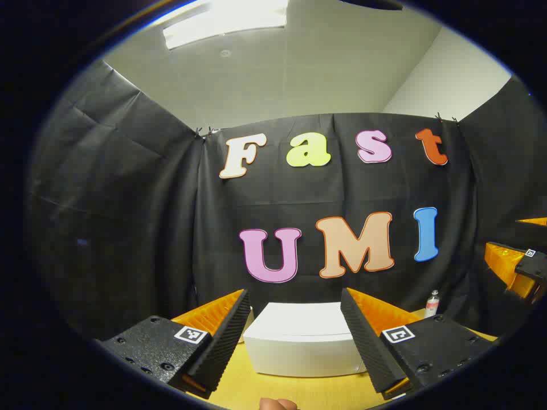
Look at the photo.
What is the distance between the camera and the bottle at column 432, row 303?
Answer: 410mm
Quick one: depth of the white microwave oven at column 302, row 341?
Answer: 296mm
Give me the direct distance from the white microwave oven at column 302, row 341 to the bottle at column 432, row 303.
Answer: 591mm
